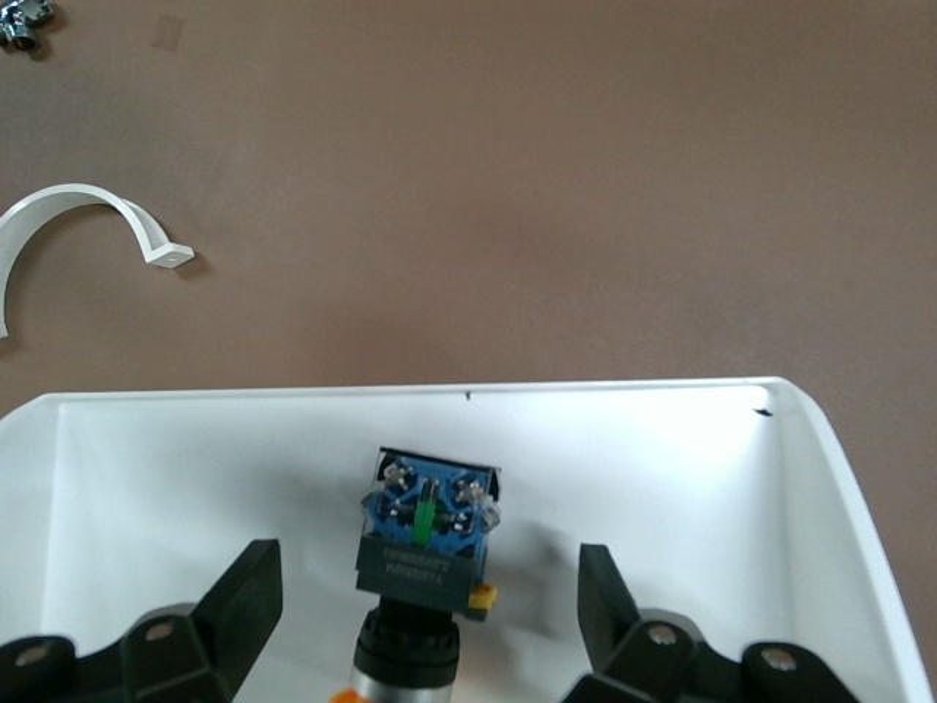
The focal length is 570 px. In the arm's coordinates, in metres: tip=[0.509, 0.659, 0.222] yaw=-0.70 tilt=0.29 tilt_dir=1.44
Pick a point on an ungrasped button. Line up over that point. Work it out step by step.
Ungrasped button: pixel (426, 544)
Where the gripper would land: (434, 560)
Gap right in the picture ≈ -0.001 m
Gap up in the picture ≈ 0.006 m
Picture right, in the arm's axes = (cos(yaw), sin(yaw)) = (cos(-0.70), sin(-0.70)) = (0.765, -0.644)
Picture up, in the arm's axes = (-sin(yaw), cos(yaw)) = (0.644, 0.765)
Move = gap right × picture right + gap up × picture up = -0.001 × (0.765, -0.644) + 0.006 × (0.644, 0.765) = (0.003, 0.005) m
Goal = tip + move = (0.509, 0.659) + (0.003, 0.005) = (0.512, 0.664) m
Length of the move = √(0.003² + 0.005²) = 0.006 m
Lined up before moving (within 0.02 m)? 0.006 < 0.02, so yes
